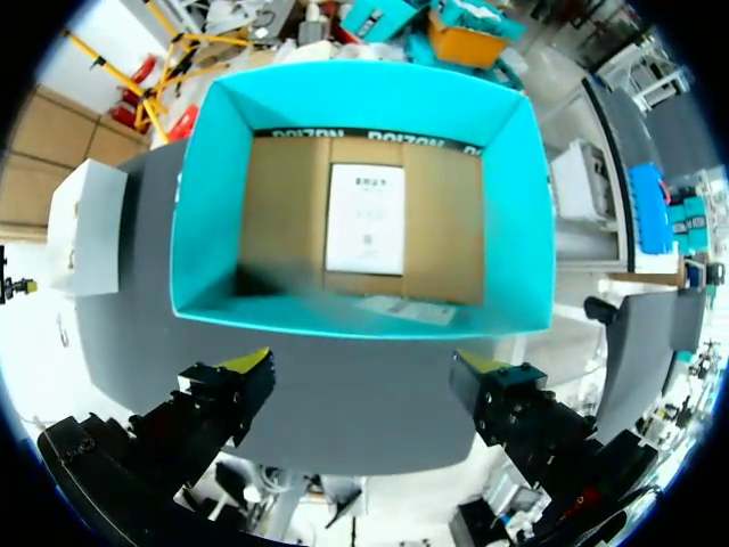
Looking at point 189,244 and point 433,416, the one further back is point 433,416.
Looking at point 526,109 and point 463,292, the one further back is point 463,292.
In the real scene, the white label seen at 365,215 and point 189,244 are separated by 24.1 centimetres, point to point.
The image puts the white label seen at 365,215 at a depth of 34.8 centimetres.
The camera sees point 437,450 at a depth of 35.7 centimetres.
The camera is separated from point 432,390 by 35.4 centimetres.
